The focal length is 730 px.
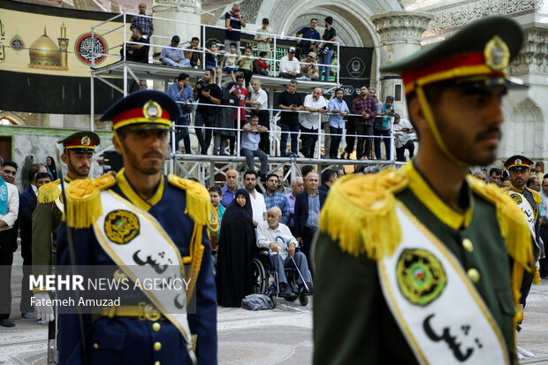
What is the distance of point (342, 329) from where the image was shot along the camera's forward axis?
6.89 feet

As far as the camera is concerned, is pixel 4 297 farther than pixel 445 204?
Yes

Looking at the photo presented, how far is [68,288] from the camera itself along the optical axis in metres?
3.64

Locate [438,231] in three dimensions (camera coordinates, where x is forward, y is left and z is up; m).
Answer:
(2.30, -0.52, -0.15)

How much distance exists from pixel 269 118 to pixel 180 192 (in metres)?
13.6

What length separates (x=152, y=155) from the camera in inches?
143

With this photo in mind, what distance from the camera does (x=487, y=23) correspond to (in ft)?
7.33

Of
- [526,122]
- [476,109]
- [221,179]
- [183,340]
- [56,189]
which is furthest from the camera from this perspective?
[526,122]

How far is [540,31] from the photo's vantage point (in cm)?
2767

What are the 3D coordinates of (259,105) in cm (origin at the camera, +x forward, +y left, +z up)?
(1652, 33, 174)

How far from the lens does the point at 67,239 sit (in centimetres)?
361

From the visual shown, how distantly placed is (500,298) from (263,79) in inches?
652

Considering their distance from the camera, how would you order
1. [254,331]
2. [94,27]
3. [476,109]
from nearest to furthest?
[476,109] → [254,331] → [94,27]

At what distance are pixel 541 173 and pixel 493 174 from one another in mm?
9944

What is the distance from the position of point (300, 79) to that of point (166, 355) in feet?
53.4

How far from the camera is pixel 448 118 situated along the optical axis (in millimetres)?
2193

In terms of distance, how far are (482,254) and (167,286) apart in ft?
5.89

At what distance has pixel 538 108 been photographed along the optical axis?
27281mm

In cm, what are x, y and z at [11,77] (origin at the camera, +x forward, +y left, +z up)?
(1845, 666, 266)

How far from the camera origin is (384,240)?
216 cm

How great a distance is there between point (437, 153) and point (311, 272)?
9.95 metres

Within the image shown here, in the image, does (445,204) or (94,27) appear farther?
(94,27)

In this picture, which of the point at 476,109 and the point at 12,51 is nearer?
the point at 476,109
